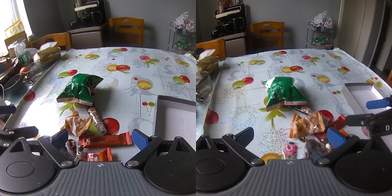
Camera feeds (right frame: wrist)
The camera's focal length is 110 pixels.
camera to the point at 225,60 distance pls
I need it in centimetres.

54.6 cm

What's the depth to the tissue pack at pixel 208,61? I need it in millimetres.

407 mm

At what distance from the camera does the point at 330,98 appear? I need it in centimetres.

38.9 cm

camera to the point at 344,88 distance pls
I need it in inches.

15.6 in

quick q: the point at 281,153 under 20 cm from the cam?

No

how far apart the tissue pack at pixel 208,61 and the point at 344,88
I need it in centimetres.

61.3 cm

